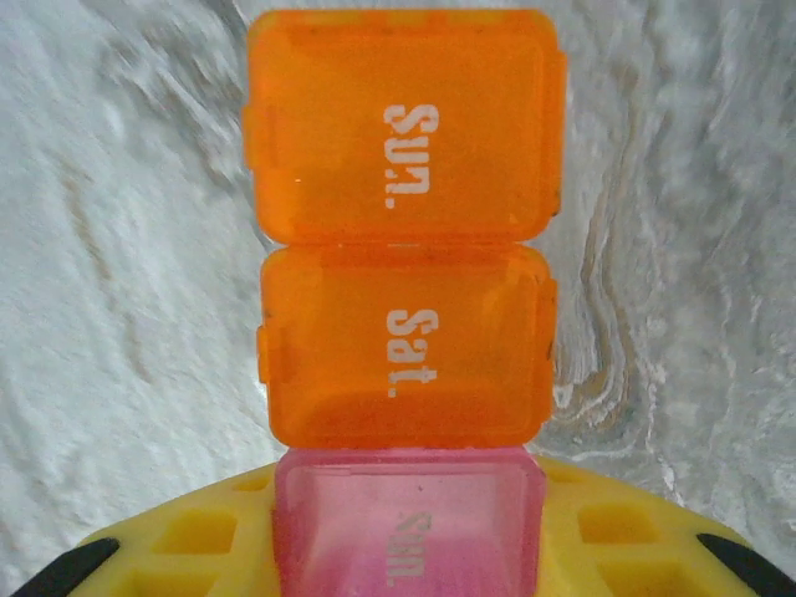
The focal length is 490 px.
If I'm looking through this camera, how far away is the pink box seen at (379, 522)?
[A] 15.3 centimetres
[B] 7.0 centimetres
[B] 7.0 centimetres

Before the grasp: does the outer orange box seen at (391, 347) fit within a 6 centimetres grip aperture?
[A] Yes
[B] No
[A] Yes

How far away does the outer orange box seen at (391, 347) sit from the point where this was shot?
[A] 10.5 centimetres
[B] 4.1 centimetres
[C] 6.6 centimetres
[C] 6.6 centimetres

